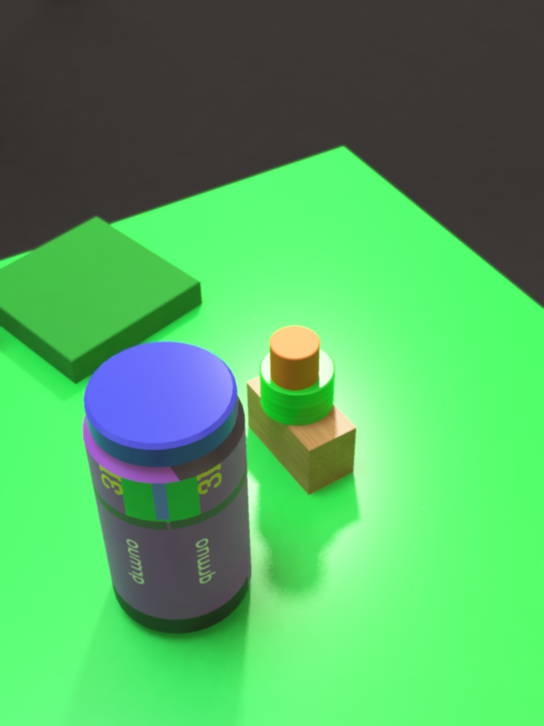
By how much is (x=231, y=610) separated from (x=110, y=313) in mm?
238

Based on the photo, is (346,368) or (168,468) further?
(346,368)

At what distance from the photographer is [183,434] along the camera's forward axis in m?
0.437

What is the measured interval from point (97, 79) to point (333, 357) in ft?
6.935

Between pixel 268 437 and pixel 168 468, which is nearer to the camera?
pixel 168 468

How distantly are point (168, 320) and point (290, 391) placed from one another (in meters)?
0.165

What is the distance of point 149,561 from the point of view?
0.483 metres

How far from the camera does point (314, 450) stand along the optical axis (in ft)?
1.879

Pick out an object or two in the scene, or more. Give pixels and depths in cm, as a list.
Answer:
- cylinder [295,358]: 55.1 cm
- block [305,445]: 57.3 cm

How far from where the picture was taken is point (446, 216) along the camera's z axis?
2.157m

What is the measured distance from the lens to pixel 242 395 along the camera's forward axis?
657 millimetres

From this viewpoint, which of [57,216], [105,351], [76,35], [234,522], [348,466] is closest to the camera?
[234,522]

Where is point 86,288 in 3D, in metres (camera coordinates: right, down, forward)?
(-0.126, -0.050, 0.703)

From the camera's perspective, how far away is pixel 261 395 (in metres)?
0.588

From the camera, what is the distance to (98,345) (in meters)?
0.662

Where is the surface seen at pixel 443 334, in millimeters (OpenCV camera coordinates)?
(115, -19, 697)

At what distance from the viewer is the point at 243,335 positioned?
2.291ft

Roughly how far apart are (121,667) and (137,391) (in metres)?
0.153
